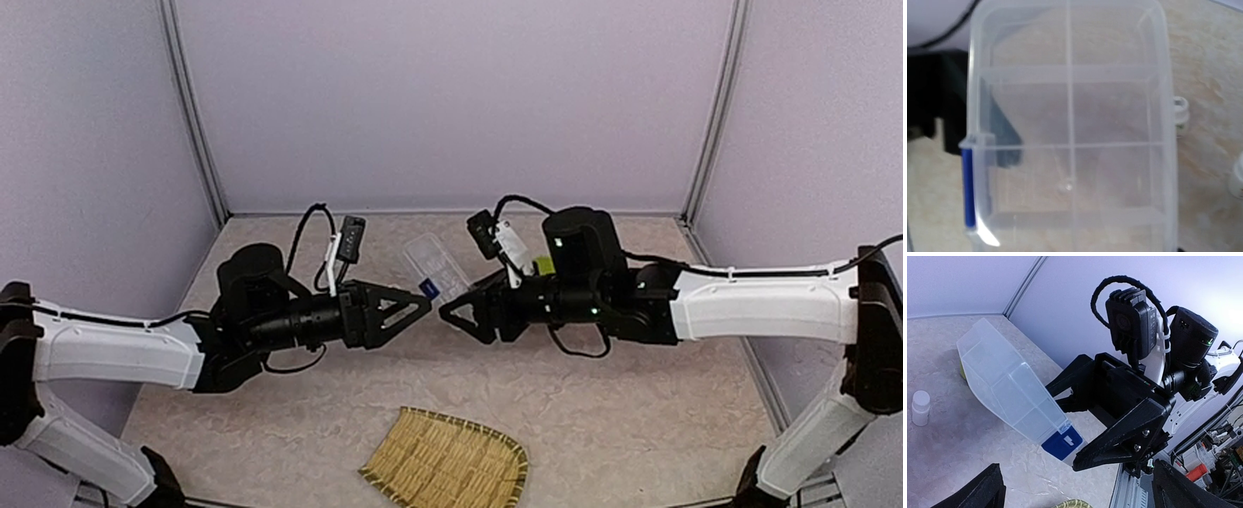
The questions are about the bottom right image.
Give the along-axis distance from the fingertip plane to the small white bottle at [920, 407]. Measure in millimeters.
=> 108 mm along the approach axis.
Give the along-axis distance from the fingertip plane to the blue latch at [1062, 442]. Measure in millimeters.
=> 13 mm along the approach axis.
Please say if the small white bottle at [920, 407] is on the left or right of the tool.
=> Left!
